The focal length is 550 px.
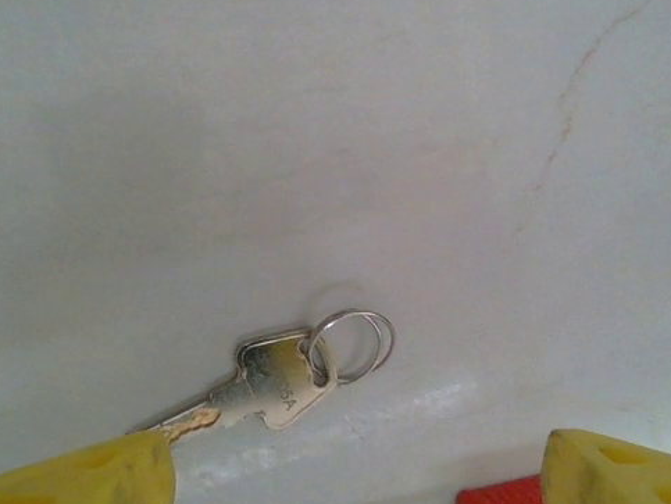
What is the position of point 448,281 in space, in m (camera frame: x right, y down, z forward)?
(0.030, 0.008, 0.146)

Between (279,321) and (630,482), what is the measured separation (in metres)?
0.082

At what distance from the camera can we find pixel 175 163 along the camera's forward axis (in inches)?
4.61

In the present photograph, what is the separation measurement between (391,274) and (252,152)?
0.047 meters

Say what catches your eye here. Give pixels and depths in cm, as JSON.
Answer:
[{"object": "table", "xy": [321, 90], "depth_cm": 12.5}, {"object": "key", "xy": [275, 383], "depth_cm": 13.3}]

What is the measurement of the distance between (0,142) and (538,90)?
0.416ft

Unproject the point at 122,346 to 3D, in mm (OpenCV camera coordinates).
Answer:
(-47, 21, 120)

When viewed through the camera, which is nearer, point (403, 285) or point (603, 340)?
point (403, 285)

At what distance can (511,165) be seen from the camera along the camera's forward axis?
14.6 cm

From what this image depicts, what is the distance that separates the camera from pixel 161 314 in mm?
122

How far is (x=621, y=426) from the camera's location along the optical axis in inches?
7.13

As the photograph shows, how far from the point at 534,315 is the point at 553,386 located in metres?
0.026

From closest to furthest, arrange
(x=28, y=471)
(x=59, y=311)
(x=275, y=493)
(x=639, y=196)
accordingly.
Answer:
(x=28, y=471), (x=59, y=311), (x=275, y=493), (x=639, y=196)

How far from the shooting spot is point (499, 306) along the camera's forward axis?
0.154 m

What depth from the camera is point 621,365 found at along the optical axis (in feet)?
0.576

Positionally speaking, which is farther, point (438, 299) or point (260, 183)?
point (438, 299)

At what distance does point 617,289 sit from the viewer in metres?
0.168

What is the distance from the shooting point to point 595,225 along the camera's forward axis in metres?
0.160
